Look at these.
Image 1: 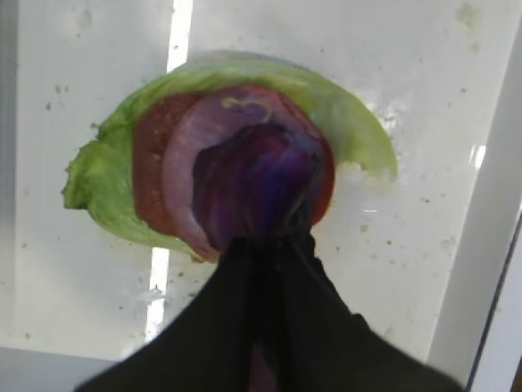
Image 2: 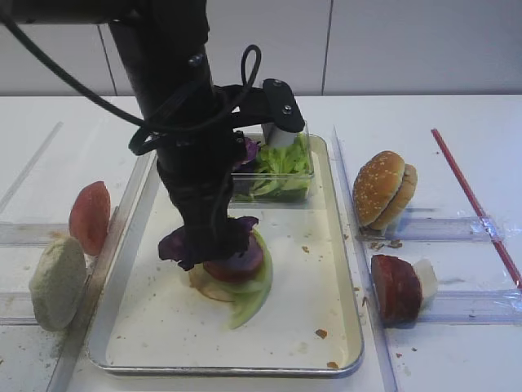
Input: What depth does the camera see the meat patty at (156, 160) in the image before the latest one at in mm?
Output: 167
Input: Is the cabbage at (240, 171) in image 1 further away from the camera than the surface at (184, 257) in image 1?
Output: nope
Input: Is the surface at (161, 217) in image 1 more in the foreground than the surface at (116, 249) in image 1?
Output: yep
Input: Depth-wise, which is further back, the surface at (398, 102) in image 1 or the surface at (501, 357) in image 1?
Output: surface at (501, 357) in image 1
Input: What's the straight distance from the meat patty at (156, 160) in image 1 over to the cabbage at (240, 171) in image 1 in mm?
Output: 53
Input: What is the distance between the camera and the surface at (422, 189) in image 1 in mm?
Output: 204
